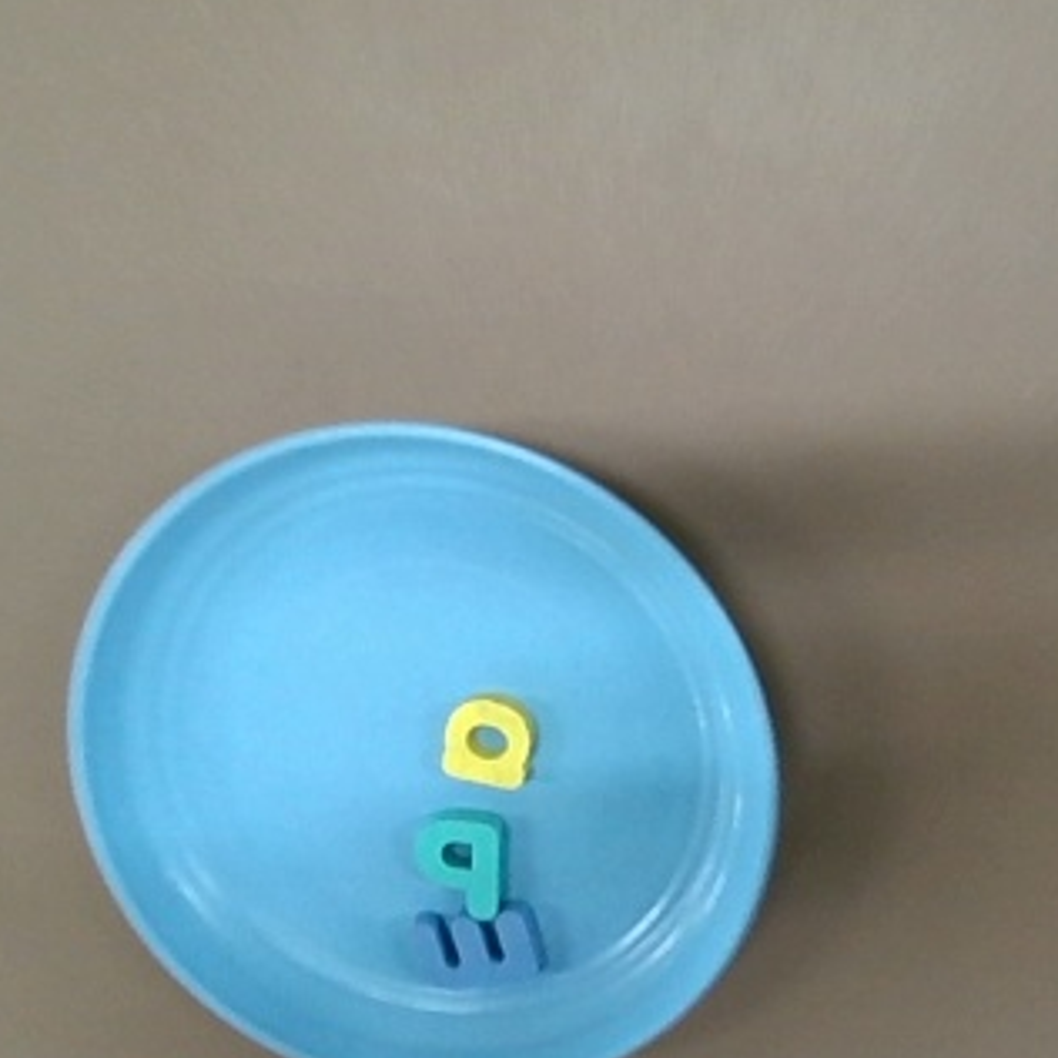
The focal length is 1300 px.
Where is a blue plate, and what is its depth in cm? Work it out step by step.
Position in the image: (363, 577)
Edge pixels: (167, 505), (678, 1016)
Size in pixels = √((678 − 167)² + (1016 − 505)²) = 723 px
Physical size ≈ 19.6 cm
Depth = focal length × physical size ÷ size in pixels = 1300 × 19.6 ÷ 723 = 35.2 cm
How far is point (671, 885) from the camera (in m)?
0.37
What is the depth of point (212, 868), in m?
0.38
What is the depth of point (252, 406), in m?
0.35
